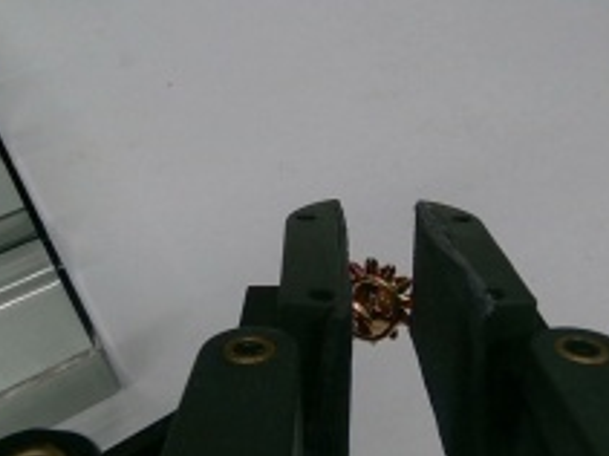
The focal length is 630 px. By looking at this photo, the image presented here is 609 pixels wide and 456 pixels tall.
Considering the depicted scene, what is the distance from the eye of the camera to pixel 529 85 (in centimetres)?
26.6

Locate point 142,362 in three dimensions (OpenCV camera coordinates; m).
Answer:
(-0.048, 0.040, 0.188)

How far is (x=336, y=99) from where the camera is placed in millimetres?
252

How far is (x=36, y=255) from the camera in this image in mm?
205

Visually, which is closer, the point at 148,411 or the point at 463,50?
the point at 148,411

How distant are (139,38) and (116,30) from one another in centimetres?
1.1

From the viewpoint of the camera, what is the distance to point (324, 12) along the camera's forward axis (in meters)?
0.28

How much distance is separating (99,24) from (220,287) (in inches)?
5.22

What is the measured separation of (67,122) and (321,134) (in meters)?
0.09

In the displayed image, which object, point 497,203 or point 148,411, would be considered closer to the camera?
point 148,411

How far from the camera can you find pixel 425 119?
250 mm

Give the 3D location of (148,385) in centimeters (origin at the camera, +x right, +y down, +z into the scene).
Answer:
(-4.5, 4.6, 18.5)

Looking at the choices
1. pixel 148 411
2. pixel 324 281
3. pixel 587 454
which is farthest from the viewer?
pixel 148 411

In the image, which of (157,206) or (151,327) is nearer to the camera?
(151,327)

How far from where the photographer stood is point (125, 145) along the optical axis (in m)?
0.23

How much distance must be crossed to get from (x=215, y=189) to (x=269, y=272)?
39 mm

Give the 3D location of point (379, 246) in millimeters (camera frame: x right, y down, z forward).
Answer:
(26, 7, 216)

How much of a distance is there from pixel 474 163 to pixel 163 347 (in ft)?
0.44

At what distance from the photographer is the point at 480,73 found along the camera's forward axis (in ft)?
0.88

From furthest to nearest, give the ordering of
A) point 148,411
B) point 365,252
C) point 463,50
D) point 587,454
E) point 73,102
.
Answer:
point 463,50 > point 73,102 > point 365,252 > point 148,411 > point 587,454

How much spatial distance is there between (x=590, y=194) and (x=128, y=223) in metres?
0.17

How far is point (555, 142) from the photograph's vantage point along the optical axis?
24.9 cm

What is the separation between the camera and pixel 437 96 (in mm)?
257
